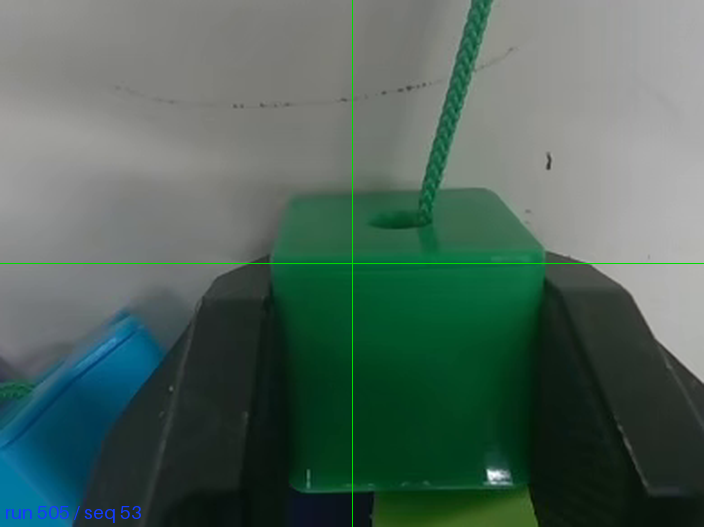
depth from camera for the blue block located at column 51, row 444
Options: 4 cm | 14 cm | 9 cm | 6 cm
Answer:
9 cm
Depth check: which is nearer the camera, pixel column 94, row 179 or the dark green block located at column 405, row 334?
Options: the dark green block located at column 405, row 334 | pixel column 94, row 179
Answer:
the dark green block located at column 405, row 334
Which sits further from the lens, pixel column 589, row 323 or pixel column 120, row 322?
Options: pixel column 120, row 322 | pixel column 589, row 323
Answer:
pixel column 120, row 322
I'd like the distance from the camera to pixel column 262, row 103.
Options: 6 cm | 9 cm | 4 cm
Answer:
9 cm
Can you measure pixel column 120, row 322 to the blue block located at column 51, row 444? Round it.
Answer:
2 cm
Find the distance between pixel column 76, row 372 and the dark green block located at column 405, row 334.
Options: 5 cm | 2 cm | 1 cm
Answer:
5 cm
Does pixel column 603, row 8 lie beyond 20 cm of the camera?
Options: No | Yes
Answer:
No
